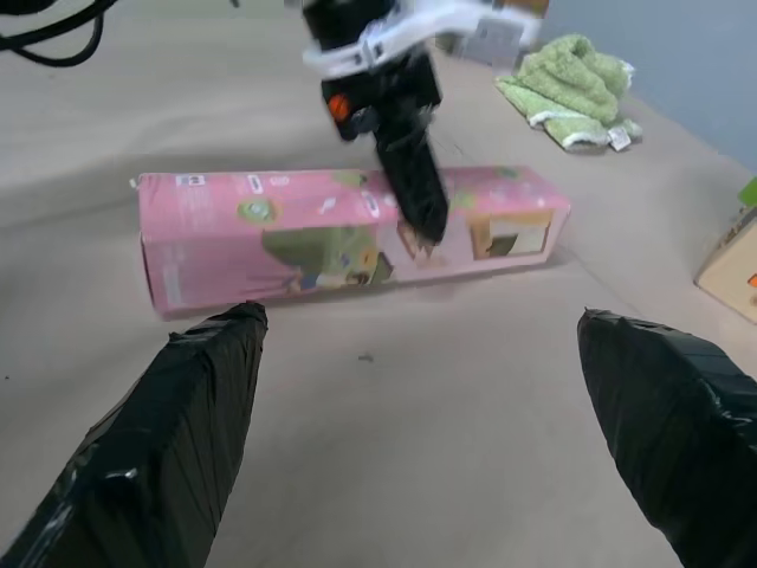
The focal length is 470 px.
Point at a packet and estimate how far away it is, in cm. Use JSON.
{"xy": [238, 237], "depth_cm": 22.7}
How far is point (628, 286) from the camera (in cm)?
33.9
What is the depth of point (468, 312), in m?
0.283
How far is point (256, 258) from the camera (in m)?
0.239
